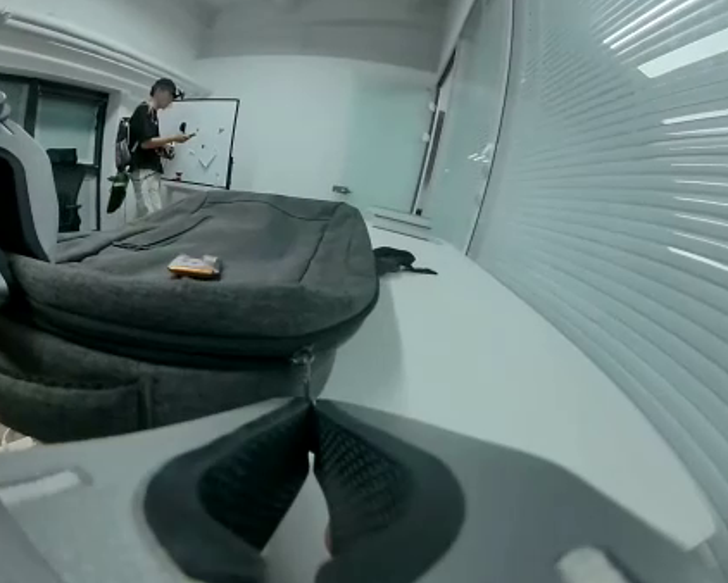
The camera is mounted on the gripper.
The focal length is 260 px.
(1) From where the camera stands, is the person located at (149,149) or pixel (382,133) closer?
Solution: person located at (149,149)
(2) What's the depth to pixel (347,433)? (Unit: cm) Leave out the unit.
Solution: 8.4
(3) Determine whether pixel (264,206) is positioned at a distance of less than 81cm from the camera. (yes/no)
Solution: Yes.
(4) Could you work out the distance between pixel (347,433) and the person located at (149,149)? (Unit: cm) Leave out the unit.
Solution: 228.4
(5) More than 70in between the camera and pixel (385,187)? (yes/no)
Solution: Yes.
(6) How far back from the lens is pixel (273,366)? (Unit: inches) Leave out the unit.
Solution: 4.6
